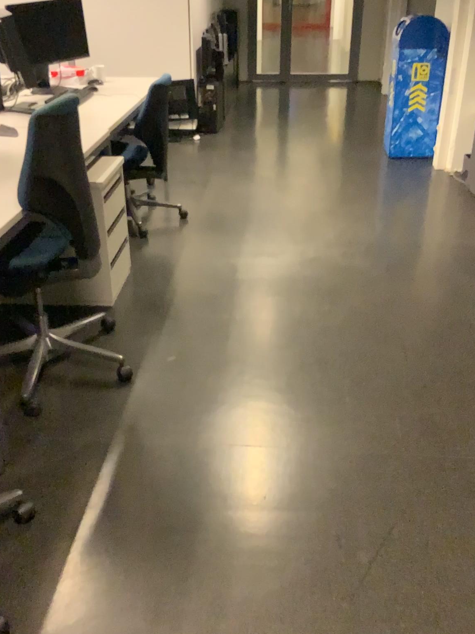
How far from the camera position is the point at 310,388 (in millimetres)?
2542

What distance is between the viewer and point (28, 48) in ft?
12.4

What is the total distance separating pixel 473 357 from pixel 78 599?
180cm

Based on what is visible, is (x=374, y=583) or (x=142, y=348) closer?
(x=374, y=583)

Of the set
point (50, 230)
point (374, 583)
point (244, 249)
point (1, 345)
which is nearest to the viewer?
point (374, 583)

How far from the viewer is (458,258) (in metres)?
3.65

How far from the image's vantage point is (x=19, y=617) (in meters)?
1.67

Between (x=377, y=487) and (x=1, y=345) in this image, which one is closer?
(x=377, y=487)

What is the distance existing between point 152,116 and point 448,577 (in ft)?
9.93

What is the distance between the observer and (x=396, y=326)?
2.97 metres

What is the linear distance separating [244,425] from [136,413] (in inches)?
15.7

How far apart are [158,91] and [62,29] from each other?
803 millimetres

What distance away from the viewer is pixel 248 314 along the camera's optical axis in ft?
10.1

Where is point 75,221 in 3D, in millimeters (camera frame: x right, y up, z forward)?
(-571, 334, 2308)

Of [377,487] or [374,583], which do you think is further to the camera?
[377,487]

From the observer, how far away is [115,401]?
97.8 inches

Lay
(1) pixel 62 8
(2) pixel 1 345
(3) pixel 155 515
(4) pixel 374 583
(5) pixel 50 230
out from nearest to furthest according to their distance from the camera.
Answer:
(4) pixel 374 583 < (3) pixel 155 515 < (5) pixel 50 230 < (2) pixel 1 345 < (1) pixel 62 8

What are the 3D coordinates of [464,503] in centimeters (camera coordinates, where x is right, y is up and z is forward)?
(68, -55, 201)

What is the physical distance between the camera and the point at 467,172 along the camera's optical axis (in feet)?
15.2

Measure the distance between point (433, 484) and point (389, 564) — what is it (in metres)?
0.36

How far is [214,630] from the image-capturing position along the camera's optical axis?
1.64m

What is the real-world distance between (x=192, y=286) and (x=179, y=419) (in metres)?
1.08

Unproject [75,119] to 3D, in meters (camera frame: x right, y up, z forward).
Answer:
(-0.55, 0.66, 2.19)
